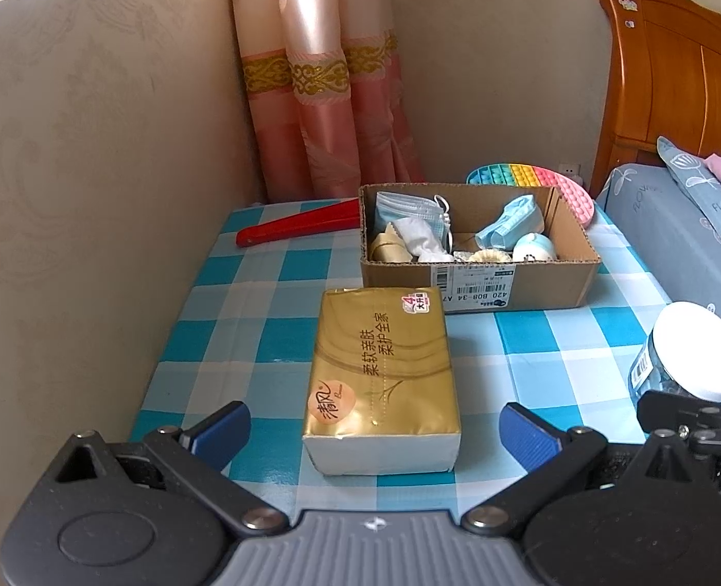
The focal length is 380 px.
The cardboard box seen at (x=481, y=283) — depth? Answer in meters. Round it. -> That's 0.33 m.
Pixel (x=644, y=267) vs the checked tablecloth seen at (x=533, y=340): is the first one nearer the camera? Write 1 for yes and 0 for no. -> 0
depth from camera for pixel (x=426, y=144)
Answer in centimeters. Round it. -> It's 114 cm away.
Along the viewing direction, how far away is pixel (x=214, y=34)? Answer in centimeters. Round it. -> About 44 cm.
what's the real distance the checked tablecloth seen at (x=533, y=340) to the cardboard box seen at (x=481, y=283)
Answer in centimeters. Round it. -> Somewhere around 7 cm.
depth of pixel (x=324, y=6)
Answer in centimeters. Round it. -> I'd say 41 cm.
